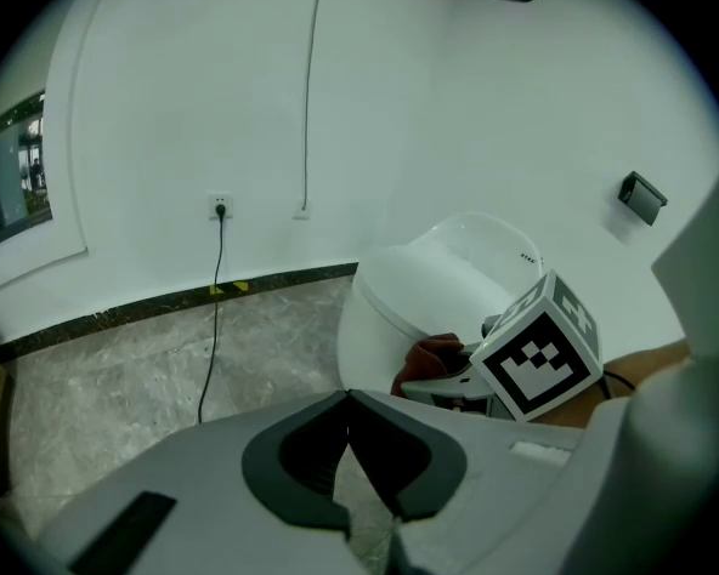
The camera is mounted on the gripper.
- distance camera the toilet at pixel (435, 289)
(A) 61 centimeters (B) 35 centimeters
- (B) 35 centimeters
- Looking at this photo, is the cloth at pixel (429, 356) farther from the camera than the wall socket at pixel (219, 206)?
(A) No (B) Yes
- (A) No
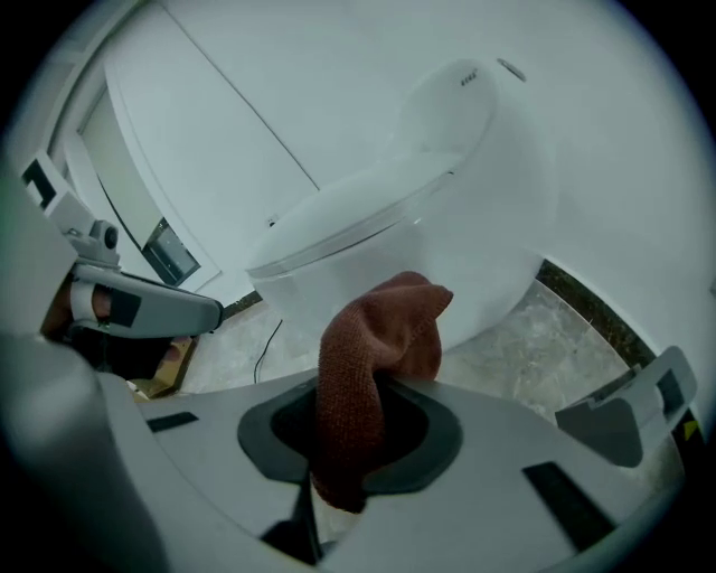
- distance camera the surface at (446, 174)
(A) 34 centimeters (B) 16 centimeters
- (B) 16 centimeters
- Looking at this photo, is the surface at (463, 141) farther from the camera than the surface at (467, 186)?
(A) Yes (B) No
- (A) Yes
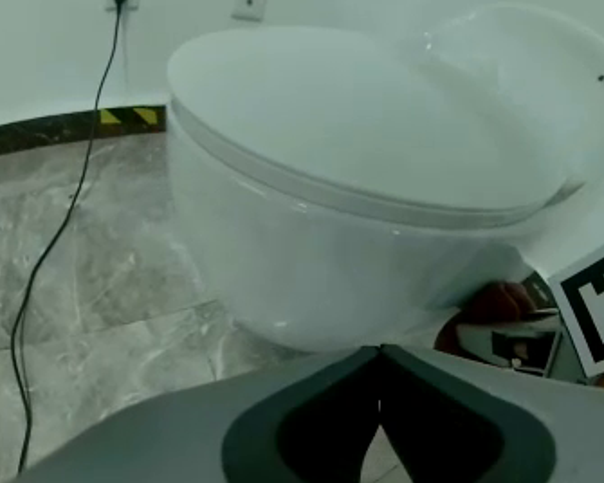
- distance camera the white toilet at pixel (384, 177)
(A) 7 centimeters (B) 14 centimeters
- (B) 14 centimeters
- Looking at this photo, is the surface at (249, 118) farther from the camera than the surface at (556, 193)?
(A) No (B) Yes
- (A) No
